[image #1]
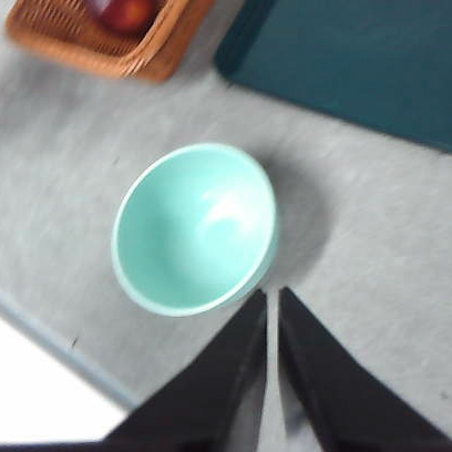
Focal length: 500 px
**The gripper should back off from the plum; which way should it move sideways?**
right

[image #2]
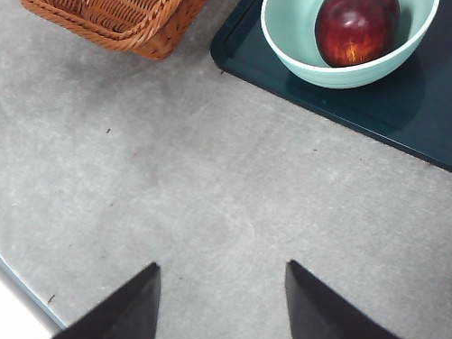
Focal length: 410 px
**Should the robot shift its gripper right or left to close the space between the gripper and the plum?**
right

